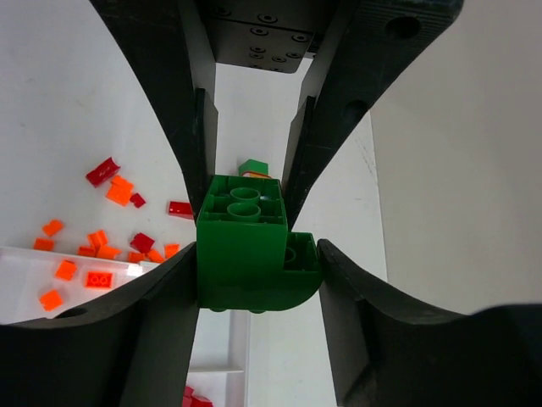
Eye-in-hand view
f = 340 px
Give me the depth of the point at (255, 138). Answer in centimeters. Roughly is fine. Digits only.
53
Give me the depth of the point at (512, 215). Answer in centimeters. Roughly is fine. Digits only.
45
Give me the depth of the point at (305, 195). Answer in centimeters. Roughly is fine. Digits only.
14
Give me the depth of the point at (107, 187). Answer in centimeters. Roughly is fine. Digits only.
38
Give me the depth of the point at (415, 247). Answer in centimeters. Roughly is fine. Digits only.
57
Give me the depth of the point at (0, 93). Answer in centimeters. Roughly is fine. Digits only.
34
